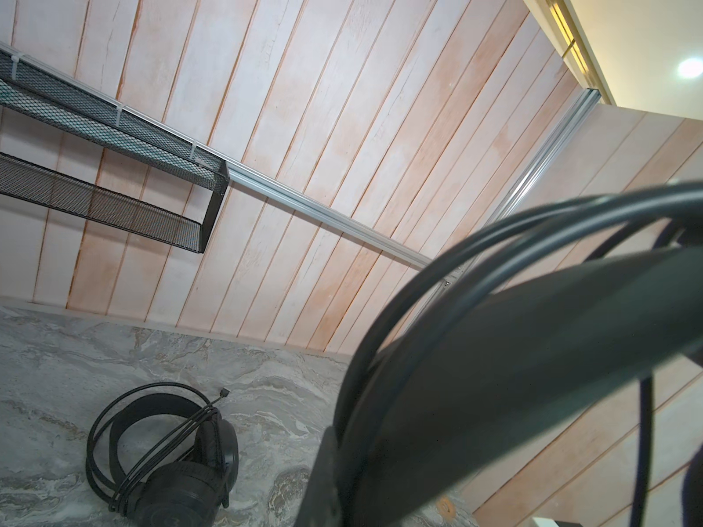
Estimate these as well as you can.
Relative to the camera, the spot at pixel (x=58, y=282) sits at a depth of 55.9 cm.
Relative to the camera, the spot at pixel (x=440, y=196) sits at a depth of 82.5 cm.
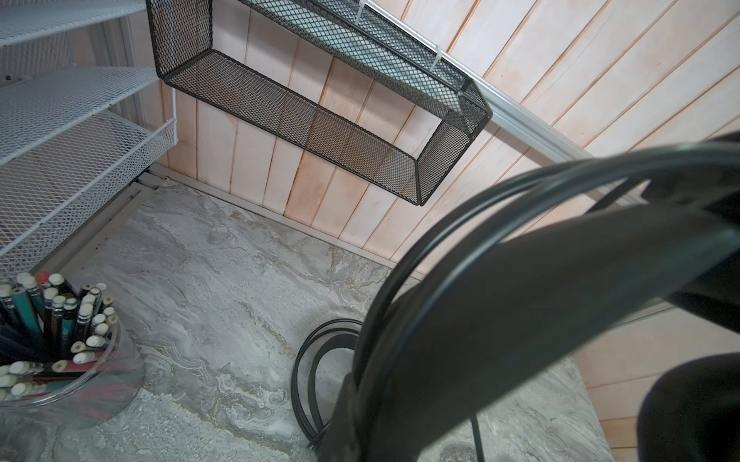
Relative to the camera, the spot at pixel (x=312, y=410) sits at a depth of 36.0 cm.
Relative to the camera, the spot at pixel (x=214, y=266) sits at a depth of 44.6 cm.
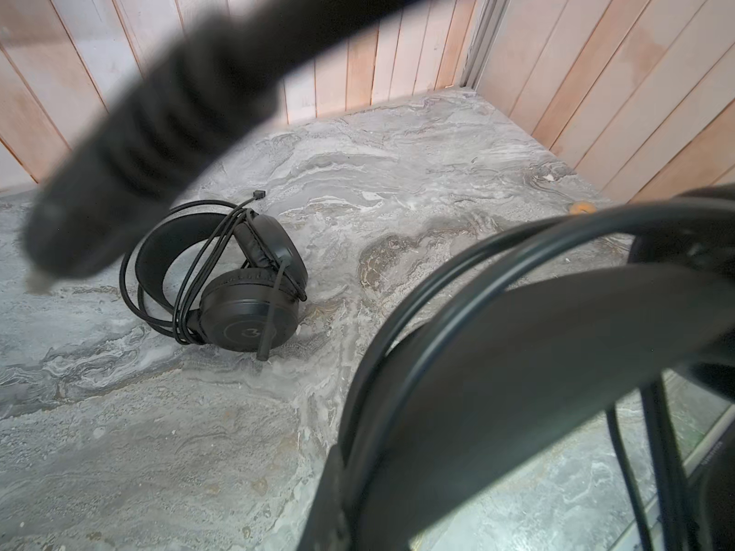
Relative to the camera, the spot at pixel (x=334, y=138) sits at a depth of 59.6 cm.
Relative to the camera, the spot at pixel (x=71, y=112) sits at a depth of 43.5 cm.
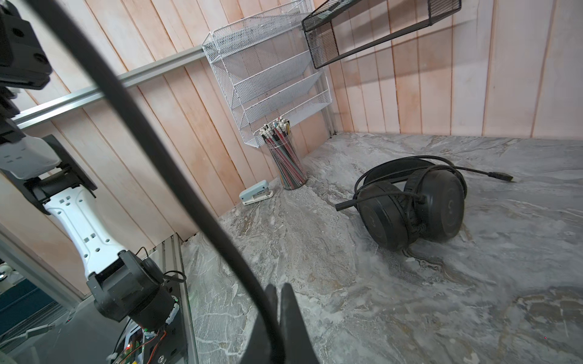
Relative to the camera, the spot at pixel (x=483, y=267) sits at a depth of 26.3 cm.
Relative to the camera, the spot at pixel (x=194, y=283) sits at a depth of 45.5 cm.
